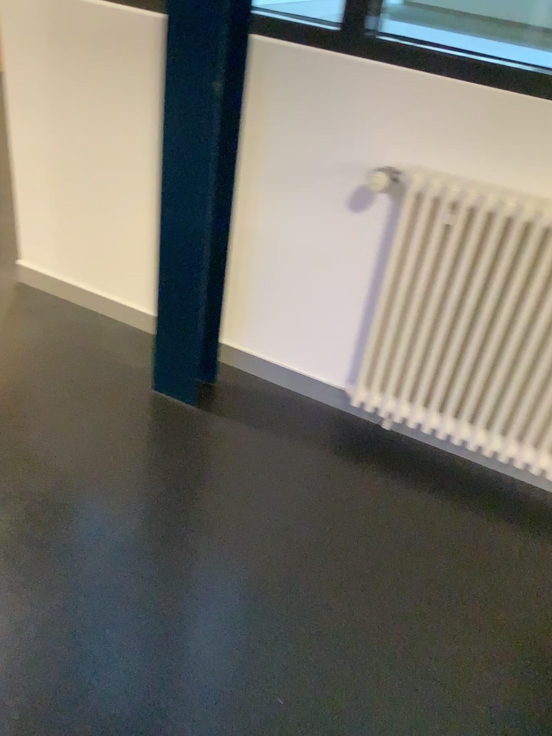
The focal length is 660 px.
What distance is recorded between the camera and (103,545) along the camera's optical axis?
1.62 metres

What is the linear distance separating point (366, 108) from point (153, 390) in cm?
107

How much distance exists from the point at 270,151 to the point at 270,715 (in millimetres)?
1446

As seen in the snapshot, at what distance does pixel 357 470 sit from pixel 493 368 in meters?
0.50

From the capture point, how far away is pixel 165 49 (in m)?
1.80

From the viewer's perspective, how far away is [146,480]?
5.96 feet

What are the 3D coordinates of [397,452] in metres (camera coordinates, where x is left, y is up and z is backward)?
(-0.38, -0.27, -2.08)

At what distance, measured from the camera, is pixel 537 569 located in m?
1.76

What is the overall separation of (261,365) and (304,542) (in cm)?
75

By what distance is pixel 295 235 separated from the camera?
6.58 feet

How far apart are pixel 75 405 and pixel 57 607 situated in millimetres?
711

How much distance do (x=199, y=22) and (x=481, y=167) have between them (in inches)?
30.4

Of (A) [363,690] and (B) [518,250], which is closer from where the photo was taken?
(A) [363,690]

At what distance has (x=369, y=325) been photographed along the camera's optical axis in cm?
200

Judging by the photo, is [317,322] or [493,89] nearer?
[493,89]

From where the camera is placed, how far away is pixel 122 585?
154 centimetres

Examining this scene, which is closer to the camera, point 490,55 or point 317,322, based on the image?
point 490,55

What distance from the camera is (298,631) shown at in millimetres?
1509

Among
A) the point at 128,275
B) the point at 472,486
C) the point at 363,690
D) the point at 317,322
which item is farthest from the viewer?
the point at 128,275

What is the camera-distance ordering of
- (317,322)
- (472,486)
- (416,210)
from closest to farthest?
(416,210)
(472,486)
(317,322)

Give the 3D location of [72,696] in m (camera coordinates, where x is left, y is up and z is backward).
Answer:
(0.40, -0.65, -1.32)

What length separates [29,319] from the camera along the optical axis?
242 cm

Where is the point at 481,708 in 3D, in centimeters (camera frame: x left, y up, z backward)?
(-44, -72, -141)
